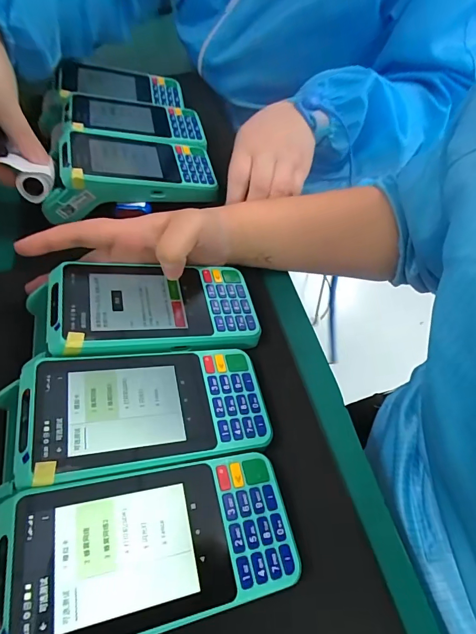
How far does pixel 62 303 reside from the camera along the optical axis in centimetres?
25.9

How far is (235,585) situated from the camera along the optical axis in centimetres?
19.7

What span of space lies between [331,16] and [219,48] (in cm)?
15.0

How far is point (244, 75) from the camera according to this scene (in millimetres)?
521

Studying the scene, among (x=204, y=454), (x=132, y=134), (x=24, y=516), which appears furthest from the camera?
(x=132, y=134)

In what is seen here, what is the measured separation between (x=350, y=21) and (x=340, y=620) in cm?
55.2

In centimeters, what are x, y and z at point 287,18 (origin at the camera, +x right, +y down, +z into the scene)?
(5.8, -35.1, 45.8)

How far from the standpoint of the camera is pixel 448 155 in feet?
0.648

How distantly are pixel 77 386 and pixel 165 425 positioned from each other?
0.058 m

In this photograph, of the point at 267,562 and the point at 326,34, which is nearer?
the point at 267,562

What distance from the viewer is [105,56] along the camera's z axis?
488 millimetres

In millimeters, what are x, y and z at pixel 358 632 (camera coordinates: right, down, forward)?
(63, 166, 205)

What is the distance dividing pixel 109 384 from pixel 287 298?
0.175 metres

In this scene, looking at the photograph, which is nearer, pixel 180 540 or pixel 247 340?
pixel 180 540

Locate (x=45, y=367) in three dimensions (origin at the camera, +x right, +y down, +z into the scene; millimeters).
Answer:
(-116, 30, 235)

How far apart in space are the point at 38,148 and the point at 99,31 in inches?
8.94

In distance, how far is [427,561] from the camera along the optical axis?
26.5 cm

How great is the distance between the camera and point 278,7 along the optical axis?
1.514ft

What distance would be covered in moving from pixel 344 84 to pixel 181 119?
182 mm

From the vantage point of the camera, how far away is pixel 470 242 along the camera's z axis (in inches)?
6.99

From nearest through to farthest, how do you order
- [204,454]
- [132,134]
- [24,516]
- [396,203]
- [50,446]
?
[24,516], [50,446], [204,454], [396,203], [132,134]

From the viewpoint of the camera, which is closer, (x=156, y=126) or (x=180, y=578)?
(x=180, y=578)

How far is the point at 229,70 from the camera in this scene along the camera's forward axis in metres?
0.526
